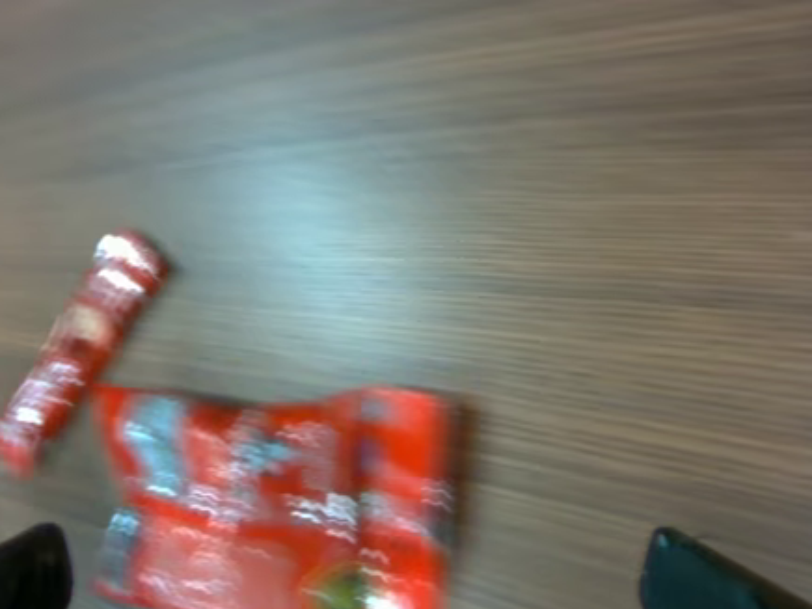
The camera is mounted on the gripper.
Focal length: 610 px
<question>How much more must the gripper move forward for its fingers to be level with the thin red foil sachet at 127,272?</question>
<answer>About 205 millimeters along the axis.</answer>
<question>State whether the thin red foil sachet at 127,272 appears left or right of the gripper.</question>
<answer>Confirmed: left.</answer>
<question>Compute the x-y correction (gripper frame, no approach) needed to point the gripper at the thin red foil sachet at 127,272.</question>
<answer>Move the gripper 112 millimeters left and 23 millimeters down.</answer>
